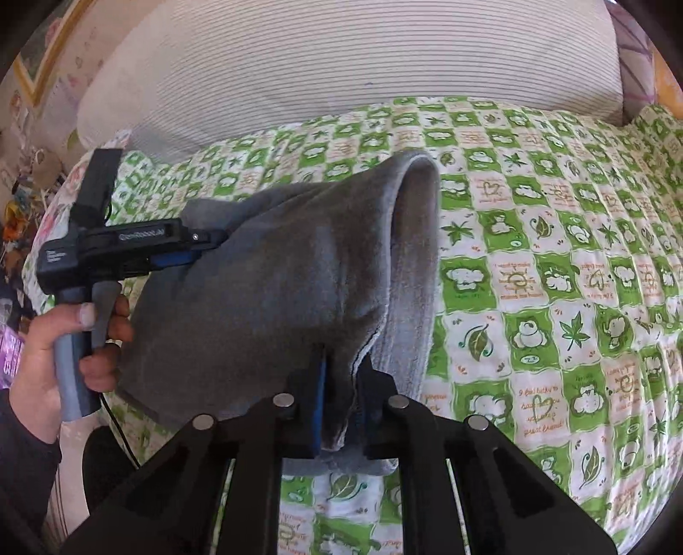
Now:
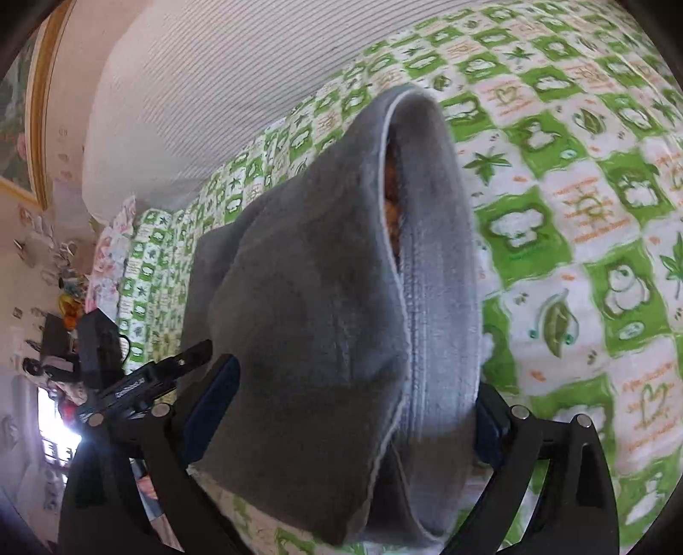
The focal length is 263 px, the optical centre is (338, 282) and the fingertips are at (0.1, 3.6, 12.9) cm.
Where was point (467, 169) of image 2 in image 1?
[442, 230]
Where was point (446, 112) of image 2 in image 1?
[442, 184]
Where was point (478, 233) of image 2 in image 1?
[438, 271]
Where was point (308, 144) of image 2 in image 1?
[320, 159]
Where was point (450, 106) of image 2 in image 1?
[446, 181]
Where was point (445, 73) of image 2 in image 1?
[453, 152]
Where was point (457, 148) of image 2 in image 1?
[441, 213]
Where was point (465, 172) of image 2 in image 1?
[441, 231]
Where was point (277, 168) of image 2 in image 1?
[282, 166]
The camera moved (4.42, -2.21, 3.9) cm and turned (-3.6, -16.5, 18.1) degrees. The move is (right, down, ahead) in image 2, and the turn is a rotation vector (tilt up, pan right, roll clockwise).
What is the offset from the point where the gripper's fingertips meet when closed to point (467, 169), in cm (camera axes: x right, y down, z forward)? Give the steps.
In image 1: (442, 230)
Lens distortion: too large to triangulate
Estimated depth ≈ 12.3 cm
Right of the camera ≈ 7.1 cm
Down from the camera ≈ -6.2 cm
Offset = (right, down, depth) - fingertips = (7.1, -6.2, 12.3) - (0.1, 3.6, 12.9) = (7.0, -9.8, -0.6) cm
Between the fingers? no
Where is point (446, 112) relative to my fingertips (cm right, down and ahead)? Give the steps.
In image 1: (442, 184)
Lens distortion: too large to triangulate
Estimated depth ≈ 13.9 cm
Right of the camera ≈ 7.2 cm
Down from the camera ≈ -11.4 cm
Offset = (right, down, depth) - fingertips = (7.2, -11.4, 13.9) - (0.1, 3.6, 12.9) = (7.1, -15.0, 1.0) cm
Between the fingers? no
